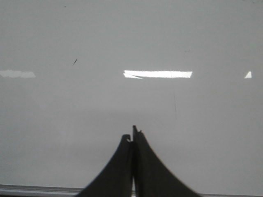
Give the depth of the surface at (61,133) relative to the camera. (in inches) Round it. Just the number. 14
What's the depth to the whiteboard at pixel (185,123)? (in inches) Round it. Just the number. 13
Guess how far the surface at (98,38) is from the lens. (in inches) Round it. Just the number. 14
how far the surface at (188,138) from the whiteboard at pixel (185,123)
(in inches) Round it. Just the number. 1
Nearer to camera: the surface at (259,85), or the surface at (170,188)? surface at (170,188)
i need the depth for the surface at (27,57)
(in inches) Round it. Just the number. 14
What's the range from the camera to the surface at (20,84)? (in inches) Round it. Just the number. 14
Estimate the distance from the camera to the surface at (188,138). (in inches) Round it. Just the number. 13
